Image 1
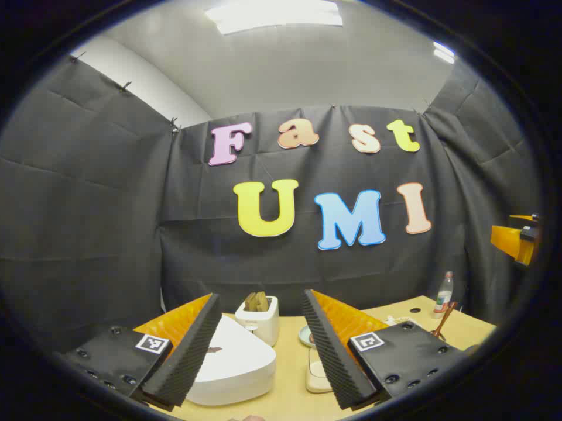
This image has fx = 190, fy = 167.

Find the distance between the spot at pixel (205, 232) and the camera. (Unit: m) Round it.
About 1.00m
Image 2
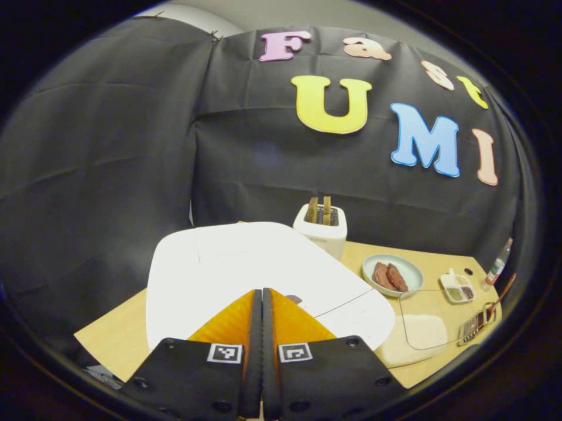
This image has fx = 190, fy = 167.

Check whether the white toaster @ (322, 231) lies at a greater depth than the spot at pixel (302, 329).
Yes
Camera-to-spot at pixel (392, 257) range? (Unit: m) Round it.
About 0.56m
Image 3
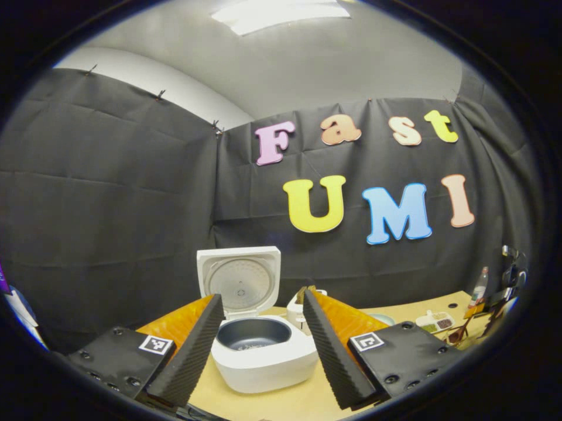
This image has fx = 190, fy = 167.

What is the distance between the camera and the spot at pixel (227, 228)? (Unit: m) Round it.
About 1.21m
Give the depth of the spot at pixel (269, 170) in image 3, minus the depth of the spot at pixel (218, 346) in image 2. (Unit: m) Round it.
1.12m
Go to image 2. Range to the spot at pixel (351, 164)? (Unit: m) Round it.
About 0.70m
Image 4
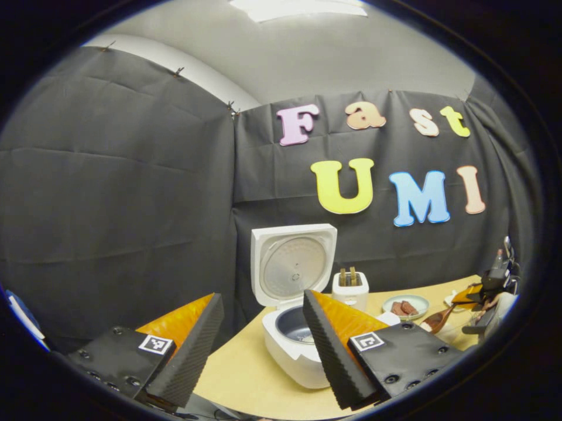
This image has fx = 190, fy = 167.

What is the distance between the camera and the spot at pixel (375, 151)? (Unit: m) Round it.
About 0.93m
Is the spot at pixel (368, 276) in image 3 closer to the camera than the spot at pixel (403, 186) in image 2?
No
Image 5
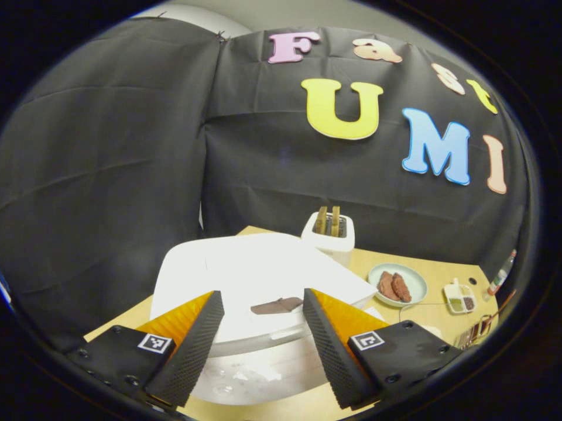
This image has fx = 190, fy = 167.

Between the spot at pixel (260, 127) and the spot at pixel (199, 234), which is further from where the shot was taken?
The spot at pixel (199, 234)
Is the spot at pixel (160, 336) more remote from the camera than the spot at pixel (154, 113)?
No
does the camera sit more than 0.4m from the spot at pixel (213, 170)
Yes
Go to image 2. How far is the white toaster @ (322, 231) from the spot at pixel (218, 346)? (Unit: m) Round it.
About 0.40m
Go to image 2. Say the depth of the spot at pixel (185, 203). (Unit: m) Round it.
About 0.91m
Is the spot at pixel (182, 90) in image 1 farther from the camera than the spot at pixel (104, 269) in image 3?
Yes
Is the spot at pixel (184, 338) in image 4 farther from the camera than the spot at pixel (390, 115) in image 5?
No
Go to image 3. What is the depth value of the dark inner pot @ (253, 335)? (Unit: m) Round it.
About 0.51m
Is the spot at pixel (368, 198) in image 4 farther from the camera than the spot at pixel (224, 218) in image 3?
No
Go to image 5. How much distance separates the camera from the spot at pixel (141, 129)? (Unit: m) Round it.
About 0.55m
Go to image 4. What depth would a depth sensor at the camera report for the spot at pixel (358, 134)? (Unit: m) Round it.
About 0.98m
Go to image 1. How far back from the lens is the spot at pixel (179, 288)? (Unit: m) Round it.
About 0.93m
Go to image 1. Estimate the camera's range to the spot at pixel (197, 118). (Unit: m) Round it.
About 2.49m
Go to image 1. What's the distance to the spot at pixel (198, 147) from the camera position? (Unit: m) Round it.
About 1.19m
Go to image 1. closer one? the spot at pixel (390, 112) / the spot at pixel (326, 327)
The spot at pixel (326, 327)
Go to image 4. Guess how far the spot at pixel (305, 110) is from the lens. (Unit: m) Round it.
About 1.14m
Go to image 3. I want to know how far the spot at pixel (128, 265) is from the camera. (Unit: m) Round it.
About 0.64m
